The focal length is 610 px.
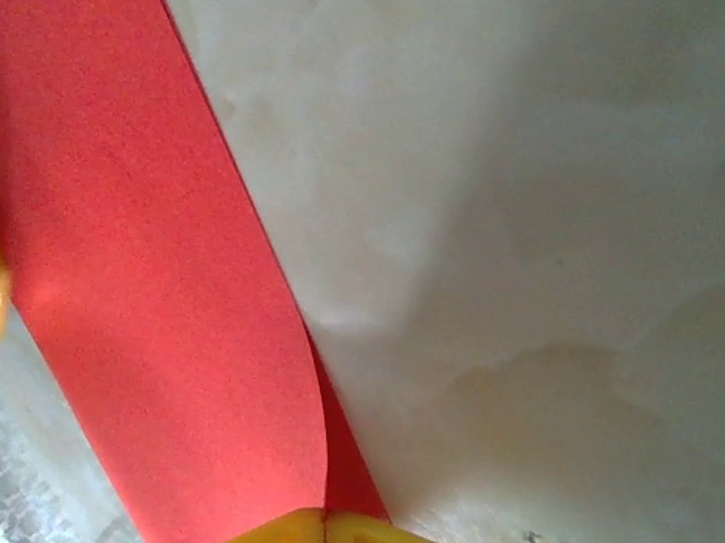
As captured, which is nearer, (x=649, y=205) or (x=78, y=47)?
(x=649, y=205)

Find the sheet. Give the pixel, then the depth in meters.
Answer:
(86, 196), 0.099 meters

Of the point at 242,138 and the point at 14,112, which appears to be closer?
the point at 242,138

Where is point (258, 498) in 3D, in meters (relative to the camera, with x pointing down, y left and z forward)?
(0.042, 0.019, 0.108)

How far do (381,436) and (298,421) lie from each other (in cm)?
1.5

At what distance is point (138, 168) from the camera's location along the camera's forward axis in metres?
0.09

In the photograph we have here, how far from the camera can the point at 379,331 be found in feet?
0.24

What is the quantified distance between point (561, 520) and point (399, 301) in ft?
0.10

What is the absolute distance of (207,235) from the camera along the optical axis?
0.277 ft

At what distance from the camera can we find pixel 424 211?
6.2 cm

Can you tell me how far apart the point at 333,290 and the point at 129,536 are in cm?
15.3

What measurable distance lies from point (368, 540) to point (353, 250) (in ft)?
0.12

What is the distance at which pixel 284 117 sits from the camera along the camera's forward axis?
0.07 metres

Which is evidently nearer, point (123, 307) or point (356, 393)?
point (356, 393)

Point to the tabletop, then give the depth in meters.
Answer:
(567, 242), 0.054 meters

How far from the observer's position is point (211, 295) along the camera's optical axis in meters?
0.09

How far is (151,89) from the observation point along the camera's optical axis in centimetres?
7.8

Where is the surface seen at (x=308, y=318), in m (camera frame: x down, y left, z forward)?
(0.006, 0.007, 0.080)

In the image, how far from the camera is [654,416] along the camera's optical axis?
56 millimetres
